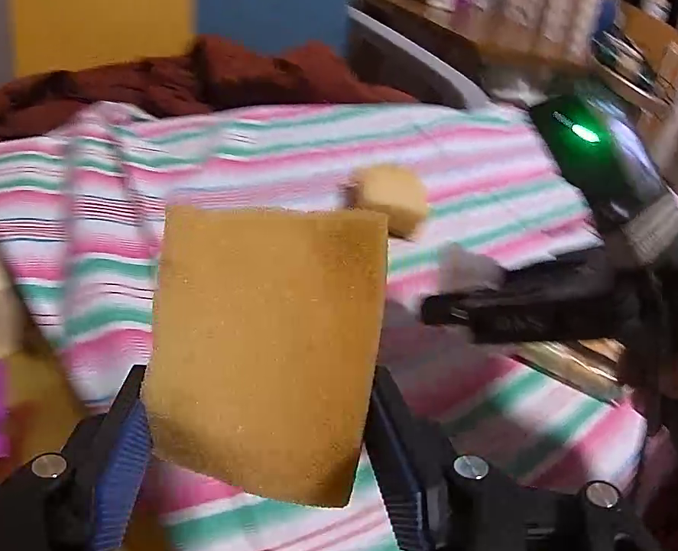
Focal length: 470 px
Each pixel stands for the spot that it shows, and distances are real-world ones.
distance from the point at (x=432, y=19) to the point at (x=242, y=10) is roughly 48.6 cm
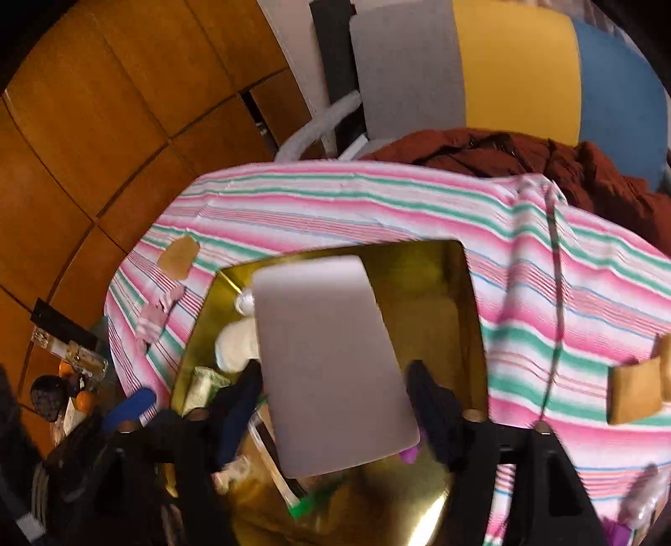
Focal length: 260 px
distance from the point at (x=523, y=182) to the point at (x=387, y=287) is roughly 26.7 cm
